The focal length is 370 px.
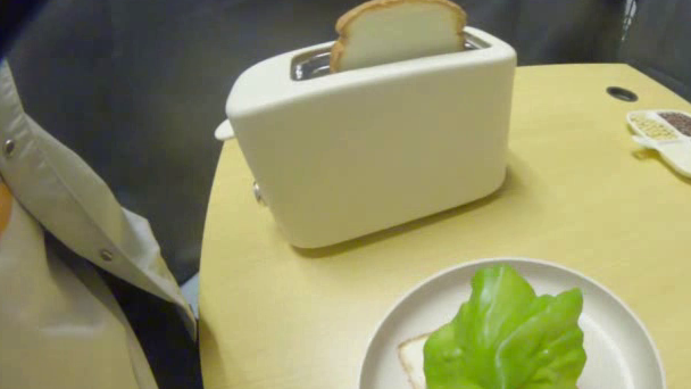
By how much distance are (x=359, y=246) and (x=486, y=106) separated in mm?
172

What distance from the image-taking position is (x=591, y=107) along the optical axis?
0.445 m

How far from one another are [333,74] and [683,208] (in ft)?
1.203

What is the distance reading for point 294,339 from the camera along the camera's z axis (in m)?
0.276

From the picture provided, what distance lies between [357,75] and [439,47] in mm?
59

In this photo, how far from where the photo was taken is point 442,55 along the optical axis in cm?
23.3

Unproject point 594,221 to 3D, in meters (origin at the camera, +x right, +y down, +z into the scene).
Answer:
(0.227, 0.022, 0.287)

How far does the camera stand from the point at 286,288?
0.317m

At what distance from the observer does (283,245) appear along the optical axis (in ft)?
1.173

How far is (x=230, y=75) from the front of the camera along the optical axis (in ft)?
2.651

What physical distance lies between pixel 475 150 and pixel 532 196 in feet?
0.330

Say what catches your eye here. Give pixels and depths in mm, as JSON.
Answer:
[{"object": "leafy greens", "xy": [506, 346], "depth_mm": 120}, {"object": "toaster", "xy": [368, 146], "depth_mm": 258}, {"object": "bread slice", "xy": [399, 27], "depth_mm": 216}, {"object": "compartment dish", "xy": [687, 140], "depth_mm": 331}, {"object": "white plate", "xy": [625, 375], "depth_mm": 165}]

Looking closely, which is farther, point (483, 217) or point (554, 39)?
point (554, 39)

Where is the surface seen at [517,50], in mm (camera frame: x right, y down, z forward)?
(343, -393, 731)

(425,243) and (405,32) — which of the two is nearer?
(405,32)

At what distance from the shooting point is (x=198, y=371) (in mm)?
286

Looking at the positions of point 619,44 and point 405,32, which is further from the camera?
point 619,44

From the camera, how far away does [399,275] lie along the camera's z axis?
0.971 feet
